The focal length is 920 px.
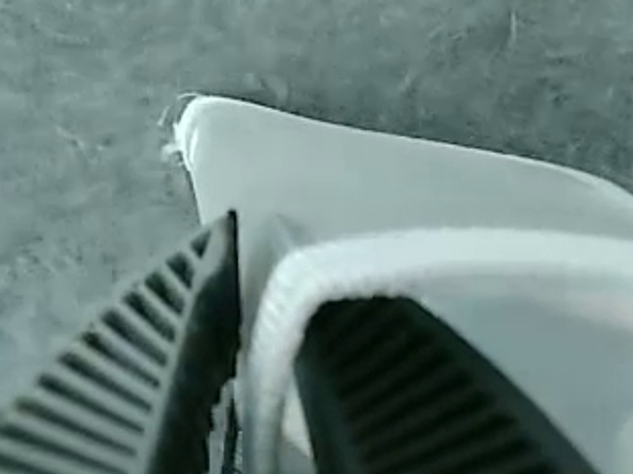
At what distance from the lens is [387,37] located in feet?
1.21

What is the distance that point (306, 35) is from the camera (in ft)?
1.20

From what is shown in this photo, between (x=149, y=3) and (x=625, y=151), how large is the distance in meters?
0.20

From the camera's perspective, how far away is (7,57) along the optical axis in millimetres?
345

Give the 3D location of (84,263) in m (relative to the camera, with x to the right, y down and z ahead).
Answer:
(-0.082, 0.009, 0.330)

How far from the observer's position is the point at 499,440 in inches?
3.64

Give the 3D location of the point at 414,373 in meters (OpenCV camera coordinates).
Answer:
(0.011, 0.015, 0.105)

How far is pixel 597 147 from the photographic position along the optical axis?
0.37m

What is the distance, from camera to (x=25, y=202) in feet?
1.10

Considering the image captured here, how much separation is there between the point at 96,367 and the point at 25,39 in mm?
271

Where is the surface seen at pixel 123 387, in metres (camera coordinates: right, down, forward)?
(-0.021, 0.016, 0.103)

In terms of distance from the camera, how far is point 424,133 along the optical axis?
0.36 meters

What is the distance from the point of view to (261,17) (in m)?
0.36

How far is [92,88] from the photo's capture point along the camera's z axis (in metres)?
0.35

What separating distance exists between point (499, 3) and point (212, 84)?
125 mm
